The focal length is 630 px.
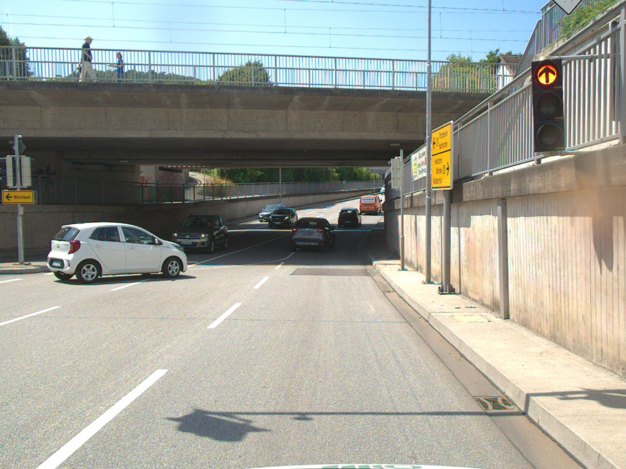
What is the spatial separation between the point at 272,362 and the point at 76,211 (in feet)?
88.4

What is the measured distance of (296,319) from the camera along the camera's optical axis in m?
10.7

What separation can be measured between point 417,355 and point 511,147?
12.2 feet

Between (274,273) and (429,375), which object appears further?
(274,273)

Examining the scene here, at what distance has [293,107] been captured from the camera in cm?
2694

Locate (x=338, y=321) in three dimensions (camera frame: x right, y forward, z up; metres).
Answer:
(0.42, 10.49, -1.37)

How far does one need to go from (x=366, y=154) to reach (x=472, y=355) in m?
32.0

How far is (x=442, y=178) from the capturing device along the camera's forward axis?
1308cm

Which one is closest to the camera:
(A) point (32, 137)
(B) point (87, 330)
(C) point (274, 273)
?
(B) point (87, 330)

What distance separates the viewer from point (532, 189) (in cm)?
789

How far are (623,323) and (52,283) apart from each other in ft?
46.7

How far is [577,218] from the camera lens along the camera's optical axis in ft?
22.4

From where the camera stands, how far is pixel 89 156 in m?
36.7

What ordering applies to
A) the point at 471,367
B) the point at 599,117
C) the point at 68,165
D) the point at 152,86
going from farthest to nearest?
the point at 68,165 → the point at 152,86 → the point at 471,367 → the point at 599,117

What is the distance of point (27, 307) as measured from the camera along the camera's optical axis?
11953 millimetres

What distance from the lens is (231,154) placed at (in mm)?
37752

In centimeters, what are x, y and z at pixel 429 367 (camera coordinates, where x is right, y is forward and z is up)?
(131, 712, -144)

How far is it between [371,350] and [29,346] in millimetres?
4368

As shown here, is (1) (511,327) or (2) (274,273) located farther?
(2) (274,273)

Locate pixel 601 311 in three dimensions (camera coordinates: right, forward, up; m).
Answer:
(2.95, 6.37, -0.76)

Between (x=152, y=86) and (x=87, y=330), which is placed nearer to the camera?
(x=87, y=330)

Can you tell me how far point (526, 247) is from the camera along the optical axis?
28.6ft

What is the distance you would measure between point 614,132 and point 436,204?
9678 millimetres
